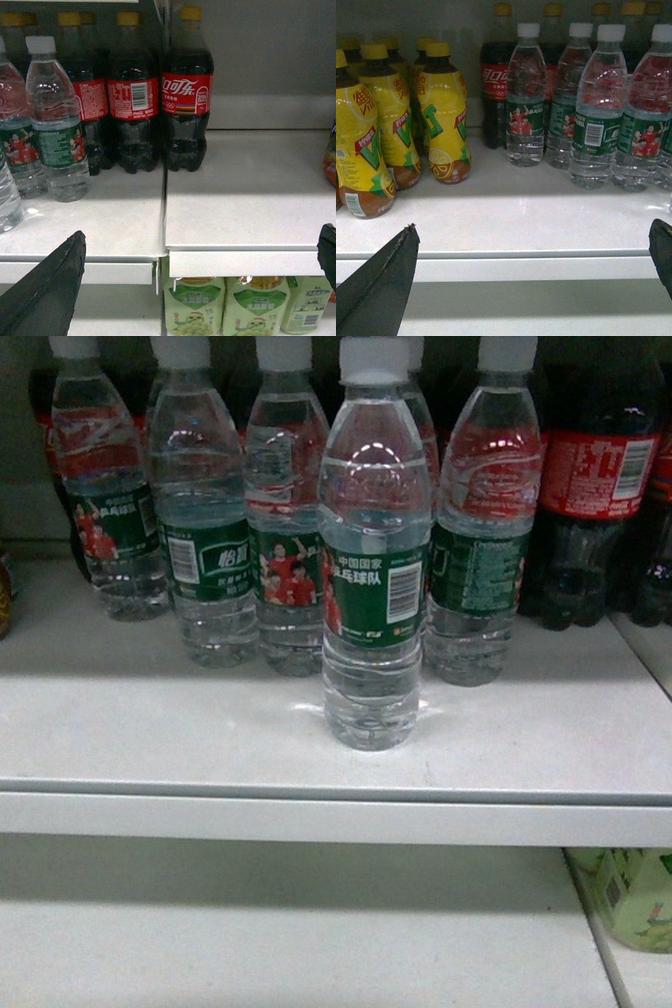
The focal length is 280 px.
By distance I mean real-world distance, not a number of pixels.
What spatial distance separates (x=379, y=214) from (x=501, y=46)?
31.7 centimetres

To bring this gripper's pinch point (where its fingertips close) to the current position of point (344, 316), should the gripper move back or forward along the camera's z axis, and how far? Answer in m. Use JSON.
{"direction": "back", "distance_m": 0.039}

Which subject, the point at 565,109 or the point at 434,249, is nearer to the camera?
the point at 434,249

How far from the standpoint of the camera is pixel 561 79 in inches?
16.61

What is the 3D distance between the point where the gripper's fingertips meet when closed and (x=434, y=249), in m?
0.25

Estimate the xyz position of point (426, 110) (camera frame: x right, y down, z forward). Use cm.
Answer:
(-10.3, -7.6, 37.8)

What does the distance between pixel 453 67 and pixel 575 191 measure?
24.9 centimetres

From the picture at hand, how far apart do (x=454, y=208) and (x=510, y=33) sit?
0.32m

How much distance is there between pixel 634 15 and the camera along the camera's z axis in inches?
16.27

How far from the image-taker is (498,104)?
0.49 meters

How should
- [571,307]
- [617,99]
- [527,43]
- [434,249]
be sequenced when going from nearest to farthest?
[434,249] < [617,99] < [527,43] < [571,307]

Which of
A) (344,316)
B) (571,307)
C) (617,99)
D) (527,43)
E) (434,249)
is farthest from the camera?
(571,307)

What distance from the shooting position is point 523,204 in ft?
1.31

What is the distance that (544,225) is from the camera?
361mm

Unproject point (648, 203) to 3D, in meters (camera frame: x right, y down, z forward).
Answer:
(0.206, 0.051, 0.396)

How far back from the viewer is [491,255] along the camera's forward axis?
322mm

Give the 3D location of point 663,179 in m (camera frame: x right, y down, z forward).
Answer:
(0.240, 0.018, 0.420)

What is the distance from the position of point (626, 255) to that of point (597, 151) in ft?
0.47

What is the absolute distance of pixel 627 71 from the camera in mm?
395

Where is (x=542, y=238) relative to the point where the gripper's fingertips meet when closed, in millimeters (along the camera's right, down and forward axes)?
(37, 61, 239)

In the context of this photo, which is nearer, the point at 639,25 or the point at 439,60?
the point at 439,60

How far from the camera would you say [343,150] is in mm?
314

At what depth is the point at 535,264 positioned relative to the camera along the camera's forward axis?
1.041ft

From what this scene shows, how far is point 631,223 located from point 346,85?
370 mm

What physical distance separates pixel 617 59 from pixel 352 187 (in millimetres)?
362

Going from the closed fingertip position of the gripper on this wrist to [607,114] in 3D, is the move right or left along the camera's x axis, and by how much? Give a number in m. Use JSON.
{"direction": "right", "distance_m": 0.126}

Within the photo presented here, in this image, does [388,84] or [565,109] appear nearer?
[388,84]
